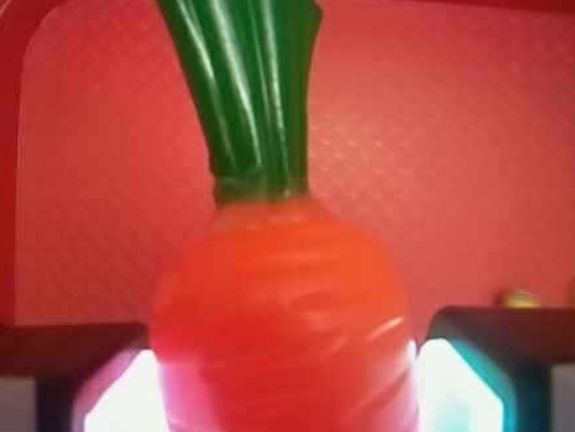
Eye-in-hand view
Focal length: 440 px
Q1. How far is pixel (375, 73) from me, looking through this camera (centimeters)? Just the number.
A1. 18.5

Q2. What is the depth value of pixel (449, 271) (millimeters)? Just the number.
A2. 194

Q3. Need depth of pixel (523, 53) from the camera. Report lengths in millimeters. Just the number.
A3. 187

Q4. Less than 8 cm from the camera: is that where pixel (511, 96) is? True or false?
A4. false

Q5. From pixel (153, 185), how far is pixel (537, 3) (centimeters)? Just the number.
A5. 18.7

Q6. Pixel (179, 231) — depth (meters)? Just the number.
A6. 0.188

